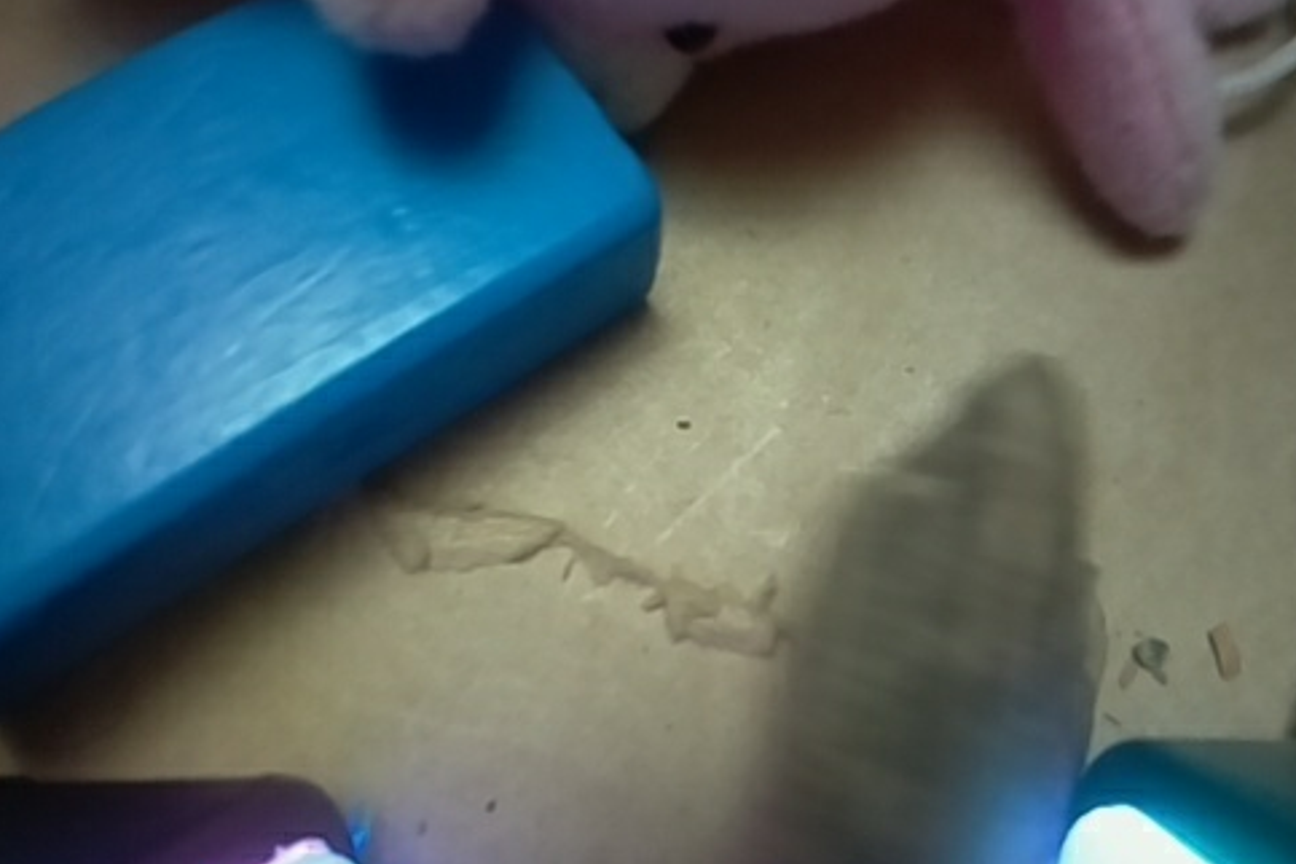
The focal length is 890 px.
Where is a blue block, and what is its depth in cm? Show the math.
Pixel: (250, 261)
Endpoints: (31, 116), (289, 521)
Size in the image = √((289 − 31)² + (521 − 116)²) = 480 px
Actual size ≈ 3.0 cm
Depth = focal length × actual size / size in the image = 890 × 3.0 / 480 = 5.6 cm
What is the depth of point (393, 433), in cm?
6.0
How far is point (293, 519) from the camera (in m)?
0.06
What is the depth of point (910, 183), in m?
0.07
